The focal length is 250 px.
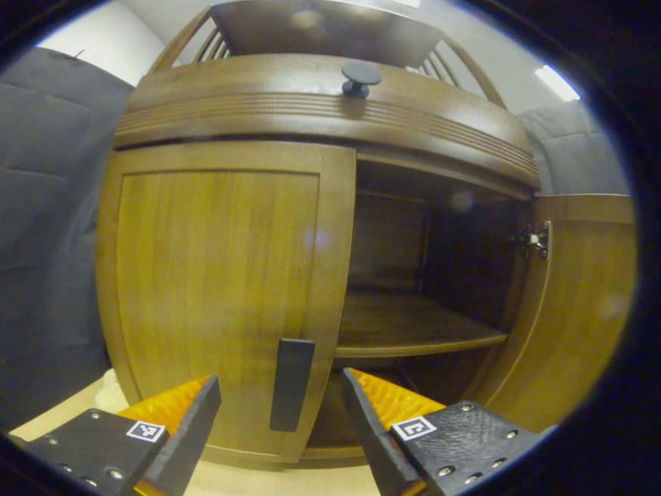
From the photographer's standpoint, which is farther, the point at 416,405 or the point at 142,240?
the point at 142,240

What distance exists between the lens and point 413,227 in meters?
0.61

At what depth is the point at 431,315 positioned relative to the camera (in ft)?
1.26

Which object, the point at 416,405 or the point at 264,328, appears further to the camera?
the point at 264,328

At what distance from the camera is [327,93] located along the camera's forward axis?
21.8cm

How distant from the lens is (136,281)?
190 millimetres

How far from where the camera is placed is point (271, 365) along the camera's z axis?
0.717 ft

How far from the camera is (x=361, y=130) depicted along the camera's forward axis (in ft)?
0.73

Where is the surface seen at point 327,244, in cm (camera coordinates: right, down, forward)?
(-0.2, -0.3, 21.6)

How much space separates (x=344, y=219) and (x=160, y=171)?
190mm

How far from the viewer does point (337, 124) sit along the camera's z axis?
22.0cm

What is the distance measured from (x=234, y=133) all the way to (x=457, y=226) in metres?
0.46

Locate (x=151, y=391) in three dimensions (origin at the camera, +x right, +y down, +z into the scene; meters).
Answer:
(-0.226, 0.225, 0.202)

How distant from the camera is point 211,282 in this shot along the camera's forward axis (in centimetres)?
20.4

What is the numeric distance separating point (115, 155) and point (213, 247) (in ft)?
0.60

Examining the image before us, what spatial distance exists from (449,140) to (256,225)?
0.25m

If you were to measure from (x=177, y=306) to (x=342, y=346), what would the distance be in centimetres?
18.0

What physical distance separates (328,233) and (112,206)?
0.778 feet

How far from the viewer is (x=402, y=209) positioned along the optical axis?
60.9 cm

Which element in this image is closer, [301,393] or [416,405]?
[416,405]

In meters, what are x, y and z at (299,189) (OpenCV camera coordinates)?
(-0.026, -0.060, 0.210)
